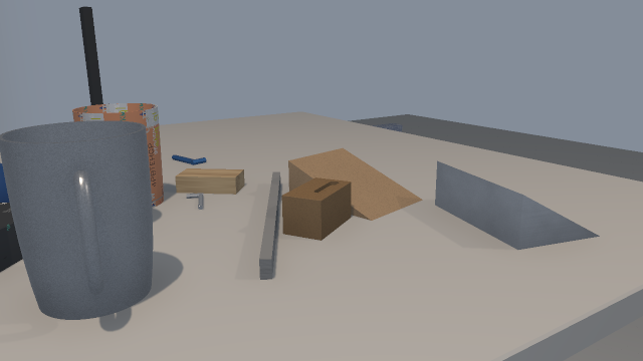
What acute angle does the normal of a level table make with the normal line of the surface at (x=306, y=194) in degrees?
2
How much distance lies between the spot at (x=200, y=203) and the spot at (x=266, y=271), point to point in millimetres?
215
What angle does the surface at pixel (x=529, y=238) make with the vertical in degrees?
0
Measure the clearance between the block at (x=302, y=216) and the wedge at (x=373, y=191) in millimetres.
7
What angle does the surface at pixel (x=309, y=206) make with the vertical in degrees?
0
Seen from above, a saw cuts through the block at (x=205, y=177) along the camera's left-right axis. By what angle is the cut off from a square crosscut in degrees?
83
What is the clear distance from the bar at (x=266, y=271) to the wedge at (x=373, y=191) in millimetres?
12
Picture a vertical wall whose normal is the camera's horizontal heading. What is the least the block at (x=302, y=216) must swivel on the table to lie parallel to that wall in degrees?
64
